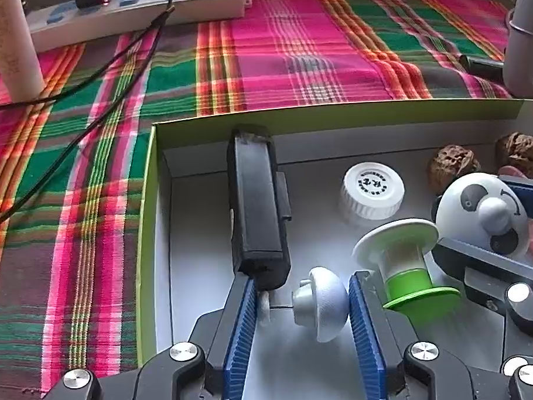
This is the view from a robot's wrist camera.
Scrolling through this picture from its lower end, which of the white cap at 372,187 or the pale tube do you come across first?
the white cap
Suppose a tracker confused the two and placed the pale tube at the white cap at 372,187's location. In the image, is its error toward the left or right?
right
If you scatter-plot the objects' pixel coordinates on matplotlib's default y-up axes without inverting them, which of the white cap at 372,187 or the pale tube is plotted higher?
the white cap
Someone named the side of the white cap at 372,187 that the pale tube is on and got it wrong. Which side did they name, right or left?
right
